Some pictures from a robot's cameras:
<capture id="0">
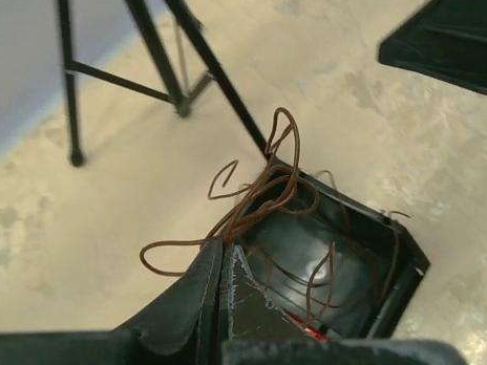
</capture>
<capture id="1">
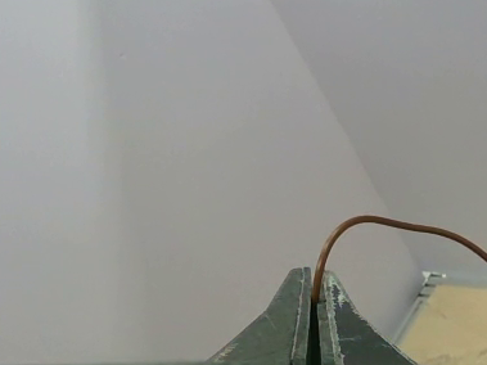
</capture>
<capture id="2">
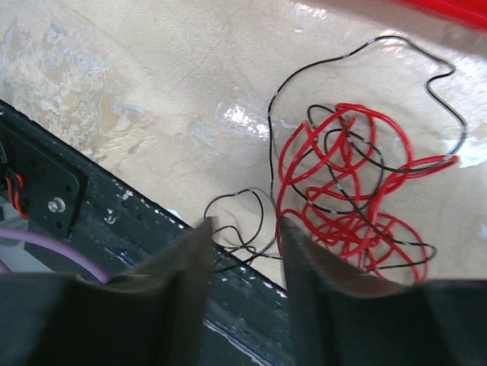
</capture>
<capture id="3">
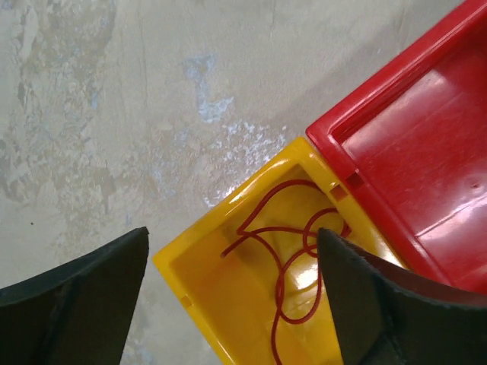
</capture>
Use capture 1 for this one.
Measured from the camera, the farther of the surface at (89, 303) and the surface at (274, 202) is the surface at (274, 202).
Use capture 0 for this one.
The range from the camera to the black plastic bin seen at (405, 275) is 37.8 centimeters.
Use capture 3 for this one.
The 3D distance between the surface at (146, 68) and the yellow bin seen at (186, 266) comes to 17.9 centimeters.
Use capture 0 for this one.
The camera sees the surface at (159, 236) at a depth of 47.3 centimeters.
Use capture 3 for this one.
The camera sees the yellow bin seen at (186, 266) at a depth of 19.0 centimeters.
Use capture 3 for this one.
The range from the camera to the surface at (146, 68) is 26.2 centimeters.
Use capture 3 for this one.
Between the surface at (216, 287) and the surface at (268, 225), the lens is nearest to the surface at (216, 287).
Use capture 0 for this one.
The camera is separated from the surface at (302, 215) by 44.8 centimeters.
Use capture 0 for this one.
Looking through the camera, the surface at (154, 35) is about 40.3 centimeters away.
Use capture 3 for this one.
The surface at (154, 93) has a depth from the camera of 26.2 centimeters.
